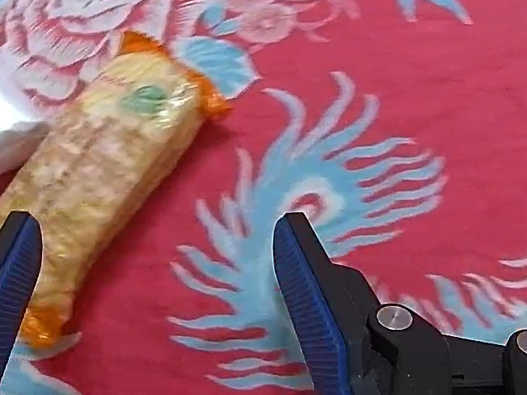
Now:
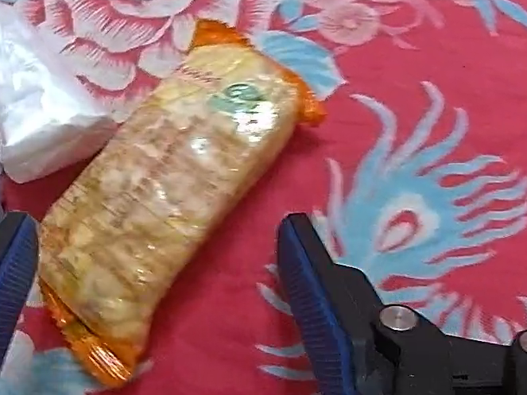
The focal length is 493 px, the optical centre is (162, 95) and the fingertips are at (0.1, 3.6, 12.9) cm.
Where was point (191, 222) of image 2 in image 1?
[101, 207]
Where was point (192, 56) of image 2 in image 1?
[112, 64]
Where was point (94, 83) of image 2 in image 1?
[43, 94]
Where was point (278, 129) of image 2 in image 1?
[180, 123]
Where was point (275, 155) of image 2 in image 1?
[184, 147]
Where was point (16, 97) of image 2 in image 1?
out of view
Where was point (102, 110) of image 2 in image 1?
[42, 117]
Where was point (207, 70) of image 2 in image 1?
[121, 76]
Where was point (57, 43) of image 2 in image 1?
[15, 62]
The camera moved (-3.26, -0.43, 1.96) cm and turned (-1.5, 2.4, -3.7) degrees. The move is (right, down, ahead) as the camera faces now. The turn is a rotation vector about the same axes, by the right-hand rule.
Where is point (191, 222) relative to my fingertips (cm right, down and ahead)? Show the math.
In image 1: (101, 207)
Lens distortion: small
With the camera's turn undone = (101, 207) rotated by (1.5, -2.4, 3.7) degrees = (74, 189)
Shift in x = 74 − 191 = -117 px
Pixels from centre = 74 − 162 = -88 px
Depth = (focal length × move right − pixels from centre × move ahead) / shift = (493 × (-3.26) − (-88) × 1.96) / (-117) = (-1607.18 − (-172.48)) / (-117) = -1434.7 / (-117) = 12.3 cm
Right of the camera ≈ 0.8 cm
Down from the camera ≈ 3.3 cm
Offset = (right, down, depth) − fingertips = (0.8, 3.3, 12.3) − (0.1, 3.6, 12.9) = (0.7, -0.3, -0.6) cm
Between the fingers? yes
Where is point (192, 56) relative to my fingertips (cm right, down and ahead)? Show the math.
In image 1: (112, 64)
Lens distortion: small
With the camera's turn undone = (112, 64) rotated by (1.5, -2.4, 3.7) degrees = (93, 47)
Shift in x = 93 − 192 = -99 px
Pixels from centre = 93 − 162 = -69 px
Depth = (focal length × move right − pixels from centre × move ahead) / shift = (493 × (-3.26) − (-69) × 1.96) / (-99) = (-1607.18 − (-135.24)) / (-99) = -1471.94 / (-99) = 14.9 cm
Right of the camera = (x − centre x) × depth / focal length = (192 − 162) × 14.9 / 493 = 0.9 cm
Down from the camera = (y − centre y) × depth / focal length = (56 − 95) × 14.9 / 493 = -1.2 cm
Offset = (right, down, depth) − fingertips = (0.9, -1.2, 14.9) − (0.1, 3.6, 12.9) = (0.8, -4.8, 2.0) cm
Between the fingers? no
